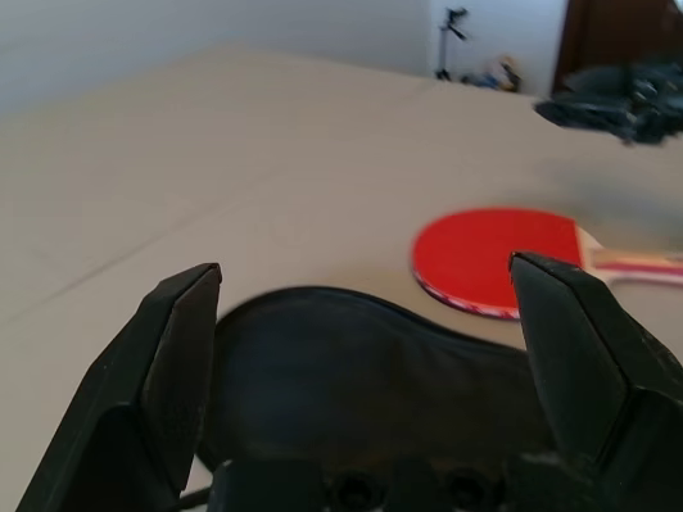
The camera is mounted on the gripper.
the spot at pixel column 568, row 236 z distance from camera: 18.4 in
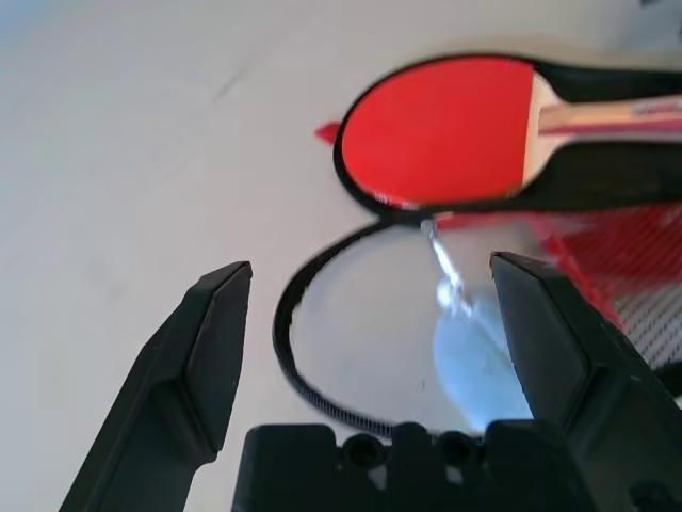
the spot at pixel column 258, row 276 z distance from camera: 13.3 in
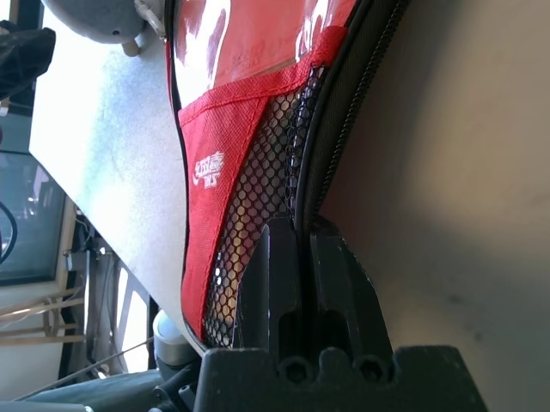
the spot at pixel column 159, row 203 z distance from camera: 10.5 in
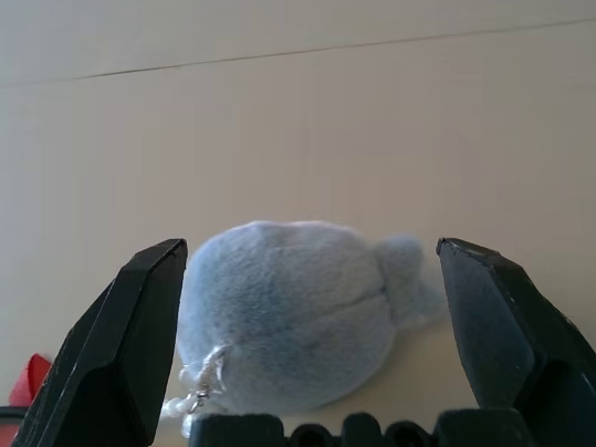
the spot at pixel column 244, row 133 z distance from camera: 12.2 in
